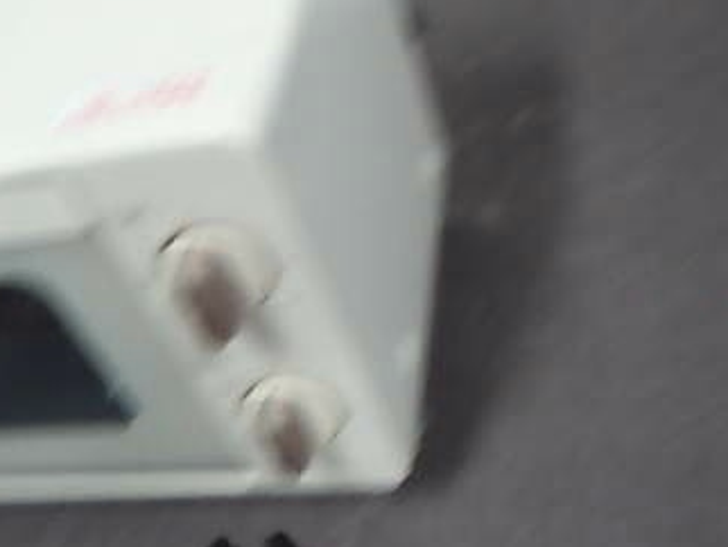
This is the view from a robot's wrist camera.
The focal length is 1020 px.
Tell which is farther away: the spot at (154, 139) or the spot at (432, 496).
Looks like the spot at (432, 496).
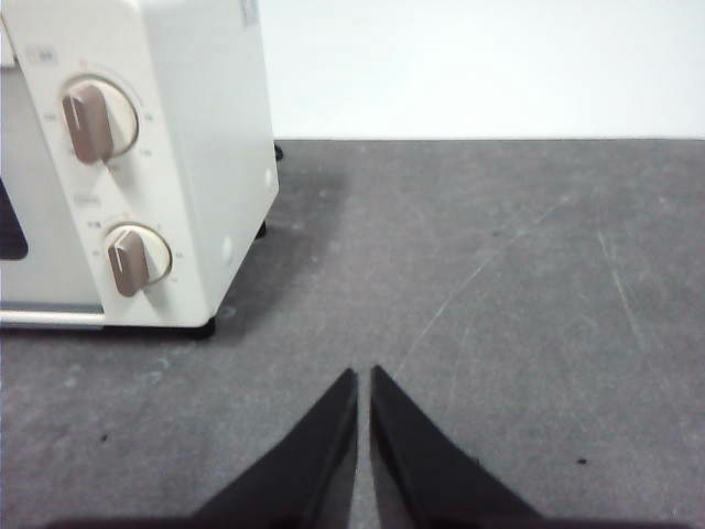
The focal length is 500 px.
Tell which is farther away: the spot at (65, 180) or the spot at (425, 244).
Looks like the spot at (425, 244).
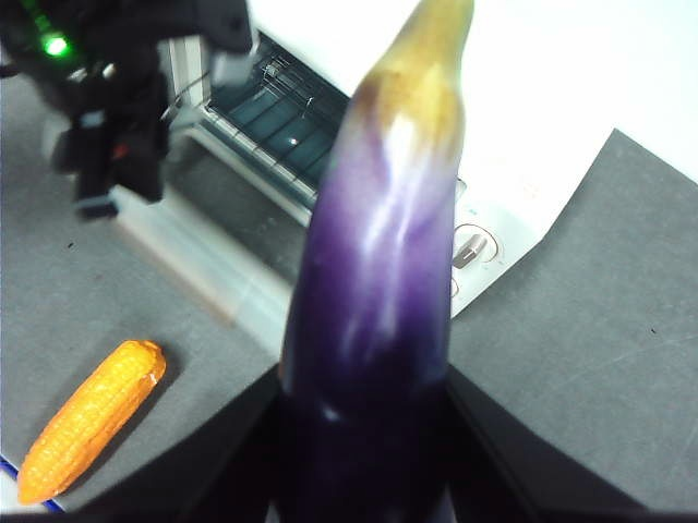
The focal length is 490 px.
Tell which is farther away: the spot at (418, 40) or the spot at (67, 147).
Looks like the spot at (67, 147).
